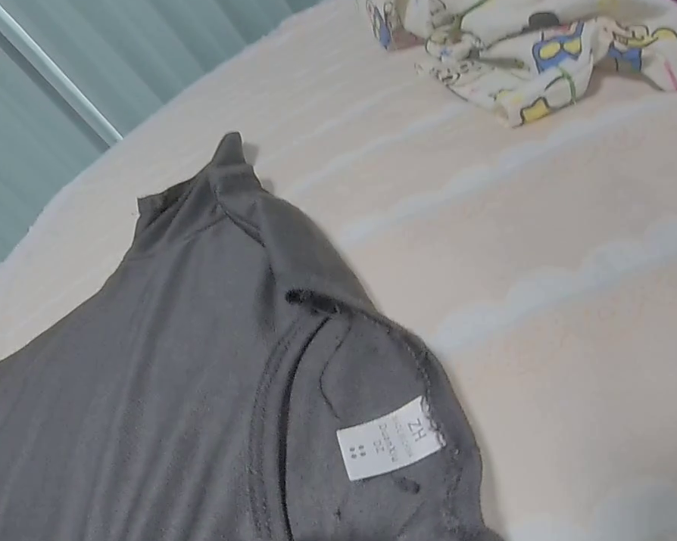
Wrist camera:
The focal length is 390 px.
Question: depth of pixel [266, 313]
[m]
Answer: 0.184 m

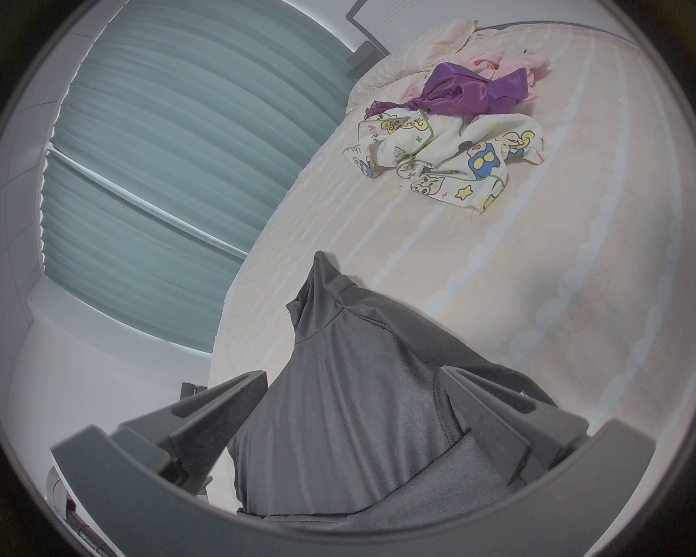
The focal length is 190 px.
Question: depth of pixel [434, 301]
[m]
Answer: 0.167 m

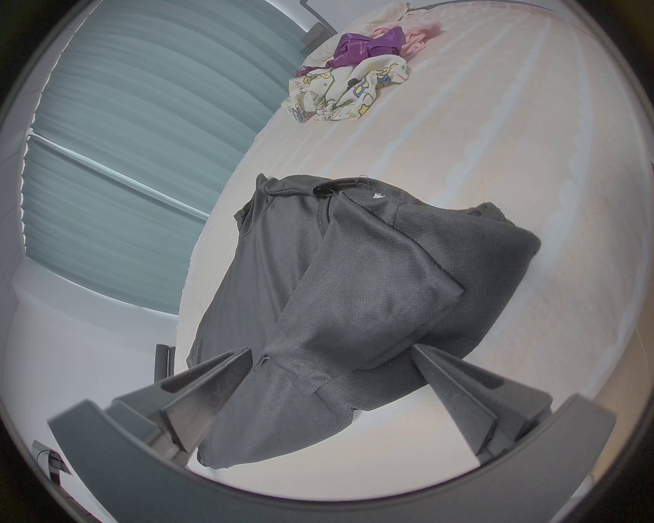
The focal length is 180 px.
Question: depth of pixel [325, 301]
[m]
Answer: 0.136 m

